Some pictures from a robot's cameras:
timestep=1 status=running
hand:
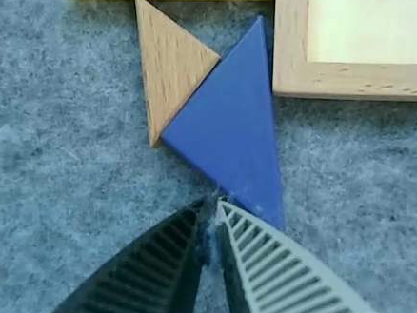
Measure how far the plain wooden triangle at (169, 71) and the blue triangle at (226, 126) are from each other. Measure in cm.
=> around 2.4 cm
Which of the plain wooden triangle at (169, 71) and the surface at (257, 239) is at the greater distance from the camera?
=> the plain wooden triangle at (169, 71)
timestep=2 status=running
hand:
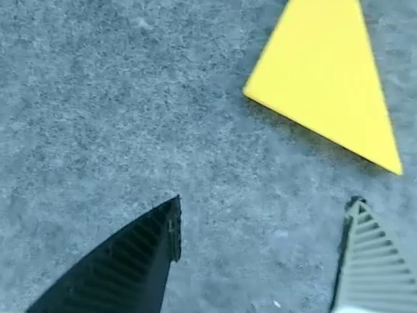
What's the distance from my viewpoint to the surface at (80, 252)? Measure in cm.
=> around 19.1 cm
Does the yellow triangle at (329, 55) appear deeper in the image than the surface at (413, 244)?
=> no
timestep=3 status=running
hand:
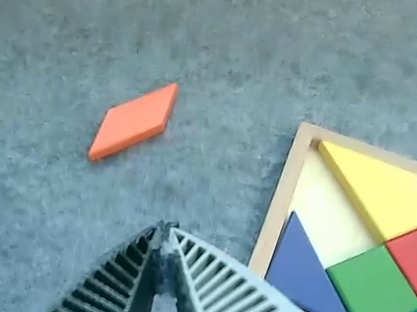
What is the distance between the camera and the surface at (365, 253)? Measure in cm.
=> around 23.5 cm
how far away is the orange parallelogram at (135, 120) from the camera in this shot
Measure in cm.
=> around 27.0 cm
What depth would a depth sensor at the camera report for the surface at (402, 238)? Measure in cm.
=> around 24.1 cm
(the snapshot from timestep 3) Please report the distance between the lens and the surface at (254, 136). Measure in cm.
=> around 28.1 cm
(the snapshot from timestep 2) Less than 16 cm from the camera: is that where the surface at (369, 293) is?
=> yes
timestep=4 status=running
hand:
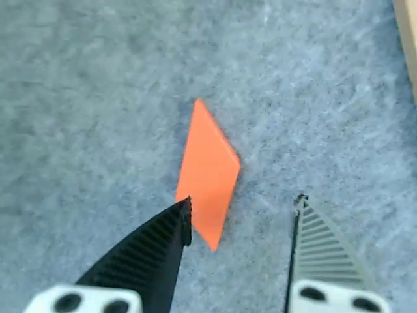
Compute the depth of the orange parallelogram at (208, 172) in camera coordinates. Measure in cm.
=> around 13.2 cm
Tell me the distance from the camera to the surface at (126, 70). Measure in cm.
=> around 12.6 cm
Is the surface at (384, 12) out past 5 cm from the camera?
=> yes
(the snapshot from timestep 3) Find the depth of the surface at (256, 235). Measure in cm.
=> around 24.6 cm
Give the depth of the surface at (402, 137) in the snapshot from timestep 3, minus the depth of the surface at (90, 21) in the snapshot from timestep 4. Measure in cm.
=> 17.0 cm
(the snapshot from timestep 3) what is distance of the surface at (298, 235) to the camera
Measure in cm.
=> around 23.8 cm
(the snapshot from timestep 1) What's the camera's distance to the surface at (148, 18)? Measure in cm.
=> around 13.3 cm
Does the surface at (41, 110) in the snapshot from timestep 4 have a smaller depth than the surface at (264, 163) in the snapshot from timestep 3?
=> yes
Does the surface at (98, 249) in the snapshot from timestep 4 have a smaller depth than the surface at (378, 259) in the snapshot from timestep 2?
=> no
